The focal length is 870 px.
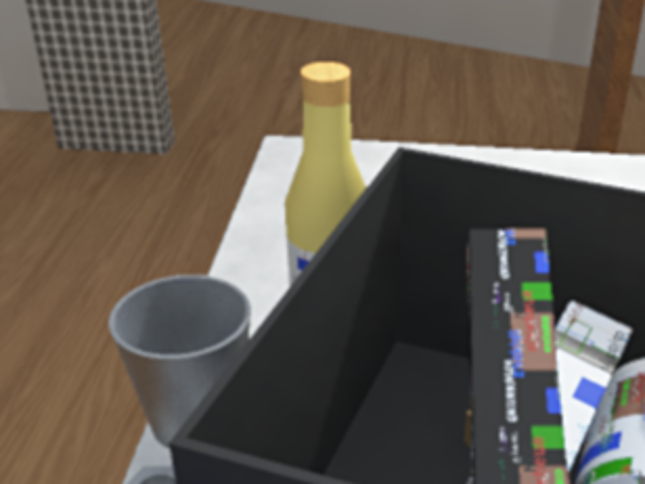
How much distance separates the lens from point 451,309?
2.119 feet

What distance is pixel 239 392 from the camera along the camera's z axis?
1.357ft

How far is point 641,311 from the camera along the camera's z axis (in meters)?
0.581

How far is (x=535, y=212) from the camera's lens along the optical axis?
57.7cm

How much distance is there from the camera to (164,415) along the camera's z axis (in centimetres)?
57.1

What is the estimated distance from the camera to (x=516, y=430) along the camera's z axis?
0.406 metres

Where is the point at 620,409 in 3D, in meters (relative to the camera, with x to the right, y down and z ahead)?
(0.178, 0.100, 0.498)

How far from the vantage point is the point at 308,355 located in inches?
19.48

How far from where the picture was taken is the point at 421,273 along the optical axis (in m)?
0.640

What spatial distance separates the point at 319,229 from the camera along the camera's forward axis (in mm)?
577
